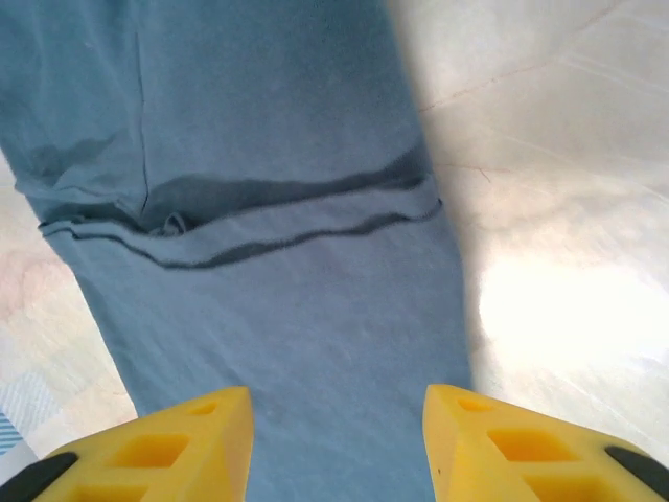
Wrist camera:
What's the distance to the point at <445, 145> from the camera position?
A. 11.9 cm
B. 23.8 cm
A

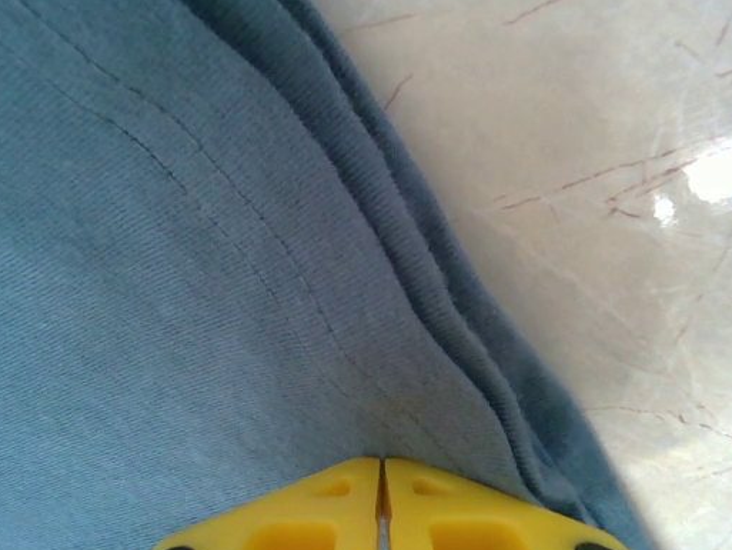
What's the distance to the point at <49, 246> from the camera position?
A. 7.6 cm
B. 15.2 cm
A

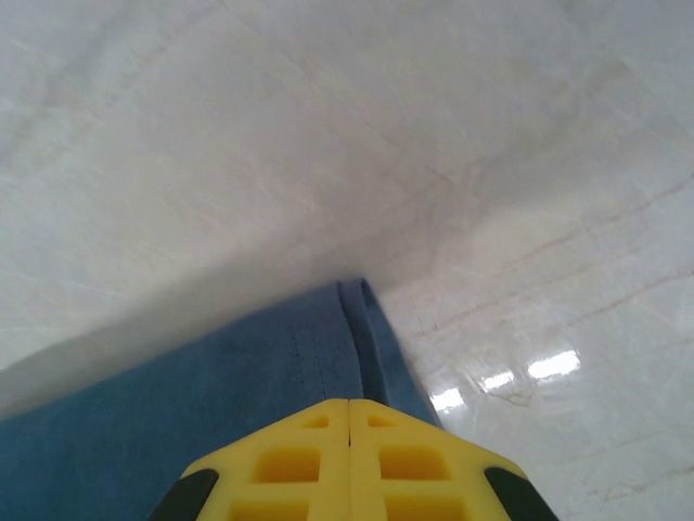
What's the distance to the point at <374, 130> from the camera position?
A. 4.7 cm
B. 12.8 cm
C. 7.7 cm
B

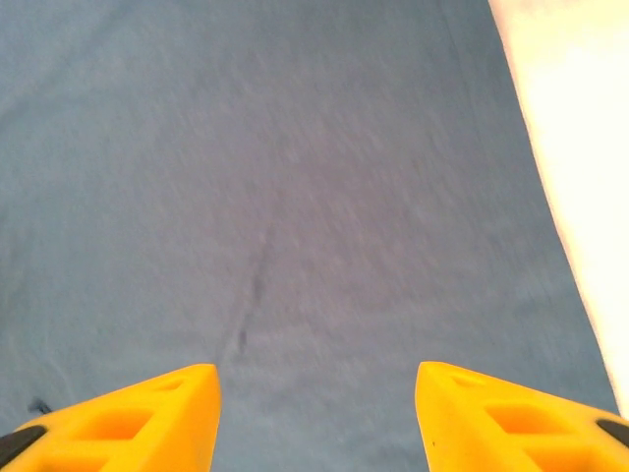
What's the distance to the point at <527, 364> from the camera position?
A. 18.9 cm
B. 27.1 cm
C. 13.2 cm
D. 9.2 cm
A

